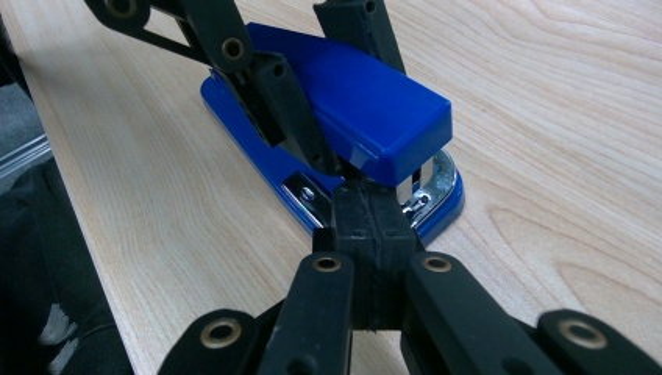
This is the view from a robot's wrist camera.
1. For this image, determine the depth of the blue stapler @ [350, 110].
3.4 inches
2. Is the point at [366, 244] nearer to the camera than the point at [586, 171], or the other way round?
the point at [366, 244]
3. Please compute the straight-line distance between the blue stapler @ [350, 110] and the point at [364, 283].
1.7 inches
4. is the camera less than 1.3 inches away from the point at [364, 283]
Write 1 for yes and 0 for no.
0
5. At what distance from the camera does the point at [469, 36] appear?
7.2 inches
